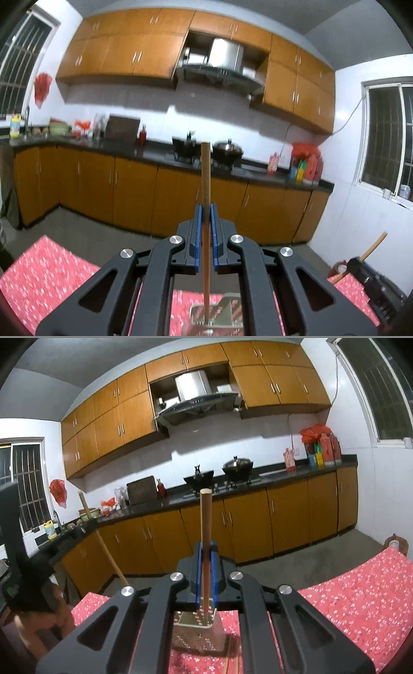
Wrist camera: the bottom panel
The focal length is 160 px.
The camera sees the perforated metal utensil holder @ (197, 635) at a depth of 197 mm.
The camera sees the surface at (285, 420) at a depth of 1590 mm.
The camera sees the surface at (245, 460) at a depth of 1432 mm.
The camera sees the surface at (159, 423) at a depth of 1481 mm.
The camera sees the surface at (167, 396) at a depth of 1619 mm.
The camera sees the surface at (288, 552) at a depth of 1428 mm.
